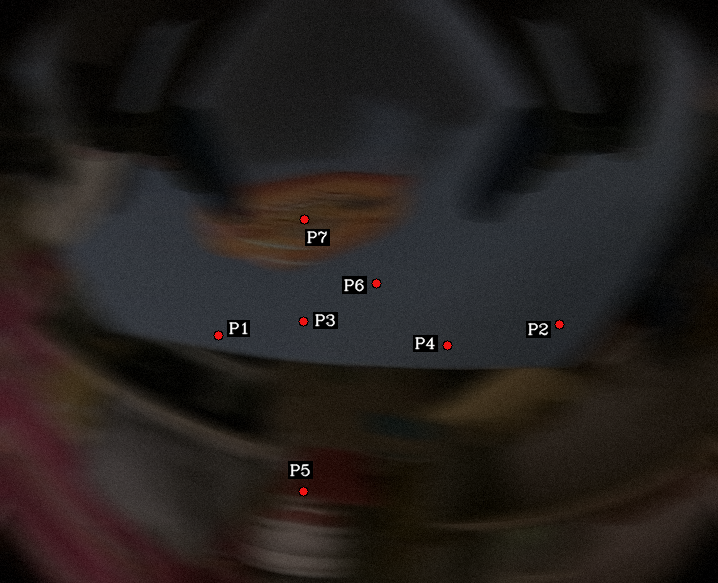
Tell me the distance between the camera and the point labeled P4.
27cm
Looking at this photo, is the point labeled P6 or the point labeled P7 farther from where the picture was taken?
the point labeled P6
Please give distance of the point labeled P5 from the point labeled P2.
56cm
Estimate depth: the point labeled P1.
29cm
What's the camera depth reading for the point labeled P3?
26cm
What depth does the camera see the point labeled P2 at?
25cm
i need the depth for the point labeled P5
47cm
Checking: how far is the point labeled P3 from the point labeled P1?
12cm
